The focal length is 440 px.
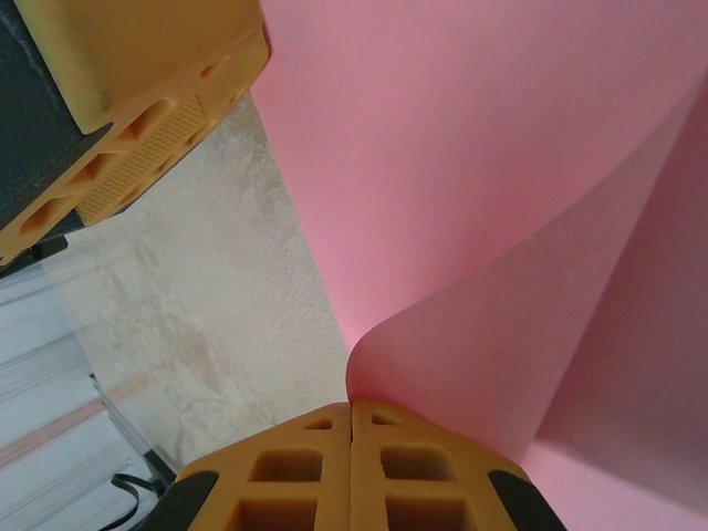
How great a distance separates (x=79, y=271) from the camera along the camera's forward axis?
1.214 feet

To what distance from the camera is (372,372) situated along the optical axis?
88 mm

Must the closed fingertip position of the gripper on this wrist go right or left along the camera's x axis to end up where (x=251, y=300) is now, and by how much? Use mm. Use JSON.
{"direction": "left", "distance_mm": 36}

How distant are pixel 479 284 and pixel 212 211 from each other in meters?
0.104

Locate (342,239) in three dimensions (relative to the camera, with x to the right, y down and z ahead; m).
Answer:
(-0.002, -0.006, 0.104)

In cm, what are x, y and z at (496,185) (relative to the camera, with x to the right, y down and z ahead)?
(2.3, -1.2, 6.8)

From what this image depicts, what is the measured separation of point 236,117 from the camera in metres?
0.118

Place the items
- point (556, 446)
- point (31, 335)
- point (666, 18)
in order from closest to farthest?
point (666, 18) → point (556, 446) → point (31, 335)

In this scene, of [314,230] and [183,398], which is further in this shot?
[183,398]

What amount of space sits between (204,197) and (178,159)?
0.036 meters

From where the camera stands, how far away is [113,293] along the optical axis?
12.20 inches

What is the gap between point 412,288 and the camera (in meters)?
0.092

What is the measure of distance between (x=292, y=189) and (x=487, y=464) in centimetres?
7.7

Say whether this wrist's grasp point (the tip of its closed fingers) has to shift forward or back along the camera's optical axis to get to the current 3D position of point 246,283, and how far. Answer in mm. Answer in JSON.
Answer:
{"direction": "forward", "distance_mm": 59}

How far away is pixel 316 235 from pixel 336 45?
0.152 ft

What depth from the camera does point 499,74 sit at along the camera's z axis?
0.060 meters

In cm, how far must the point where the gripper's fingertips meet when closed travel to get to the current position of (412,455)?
2.4

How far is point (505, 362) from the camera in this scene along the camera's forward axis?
0.075 metres

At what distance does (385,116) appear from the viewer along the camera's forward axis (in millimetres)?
77

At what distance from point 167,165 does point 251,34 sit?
48 mm

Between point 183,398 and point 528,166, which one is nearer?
point 528,166

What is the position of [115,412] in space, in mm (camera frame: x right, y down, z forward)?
(-323, 204, 593)

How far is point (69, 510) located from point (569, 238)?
826mm

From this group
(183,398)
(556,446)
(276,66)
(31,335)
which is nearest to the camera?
(556,446)

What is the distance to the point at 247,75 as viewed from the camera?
98 millimetres

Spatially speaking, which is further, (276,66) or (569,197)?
(276,66)

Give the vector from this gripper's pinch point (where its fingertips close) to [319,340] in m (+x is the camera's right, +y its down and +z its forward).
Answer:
(-0.011, -0.010, 0.040)
